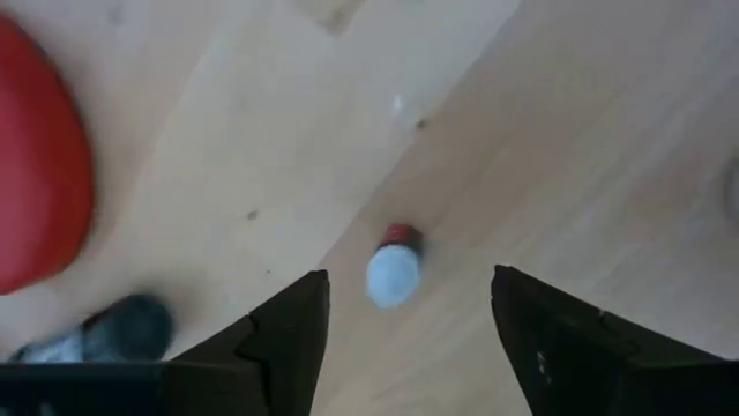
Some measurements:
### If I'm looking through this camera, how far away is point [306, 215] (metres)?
0.164 m.

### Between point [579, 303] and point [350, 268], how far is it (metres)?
0.104 m.

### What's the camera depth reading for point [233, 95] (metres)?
0.155 m.

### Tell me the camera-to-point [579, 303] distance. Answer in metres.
0.079 m.

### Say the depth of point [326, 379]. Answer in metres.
0.187 m.

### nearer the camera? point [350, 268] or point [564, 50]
Point [564, 50].

